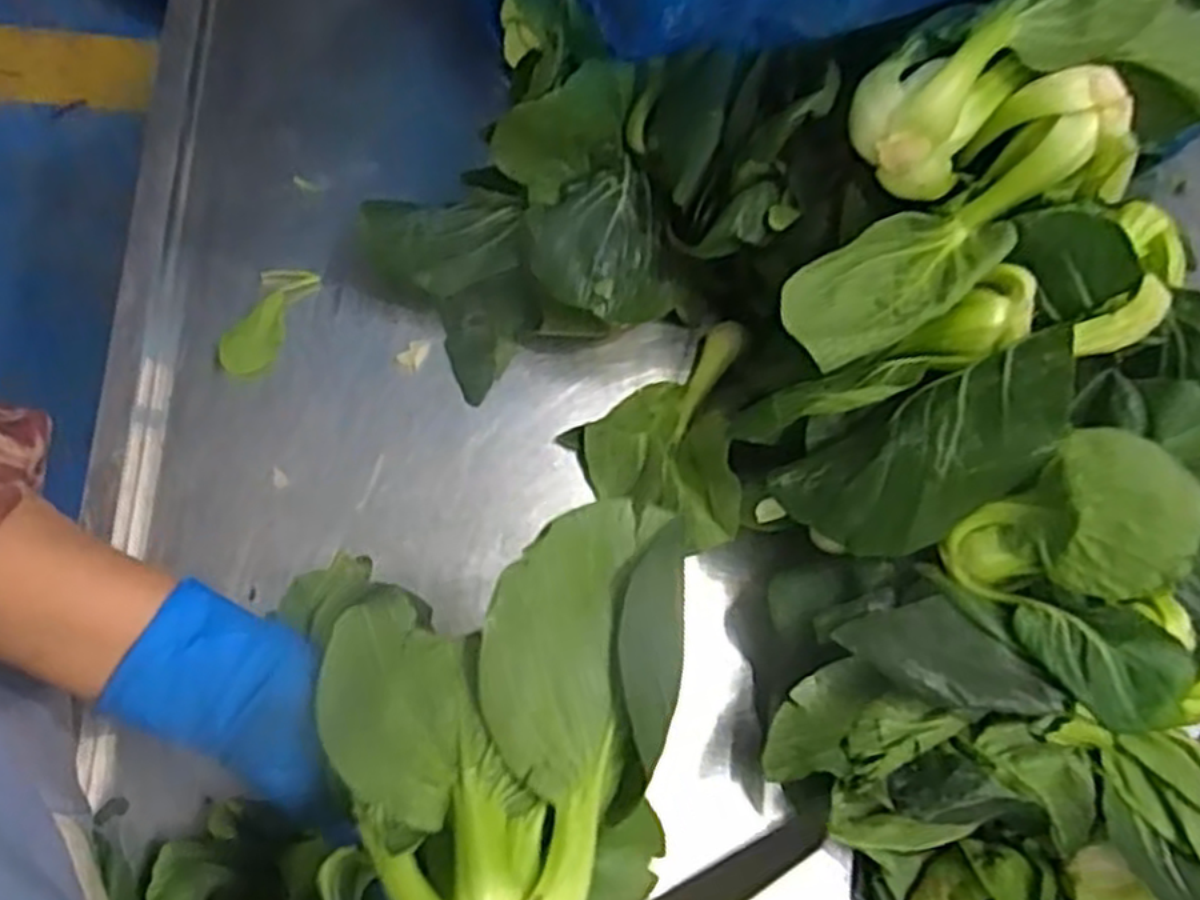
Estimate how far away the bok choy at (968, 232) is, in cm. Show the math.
Edge pixels: (805, 352), (1122, 84)
Real span ≈ 18.0 cm
Span in pixels = √((1122 − 805)² + (352 − 84)²) = 415 px
Focal length ≈ 950 px
Distance = focal length × real span ÷ span in pixels = 950 × 18.0 ÷ 415 = 41.2 cm
